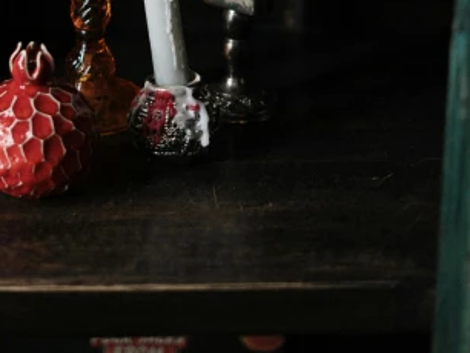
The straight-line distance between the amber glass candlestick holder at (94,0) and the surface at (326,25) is 0.2 m.
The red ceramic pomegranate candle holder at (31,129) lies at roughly 1.3 m from the camera.
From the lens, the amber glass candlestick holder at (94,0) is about 1.4 m away.
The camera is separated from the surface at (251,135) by 1.4 m.
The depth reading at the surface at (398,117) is 1.4 m.
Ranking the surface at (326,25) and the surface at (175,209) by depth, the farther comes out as the surface at (326,25).
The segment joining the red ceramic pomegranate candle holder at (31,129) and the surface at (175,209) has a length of 0.1 m.
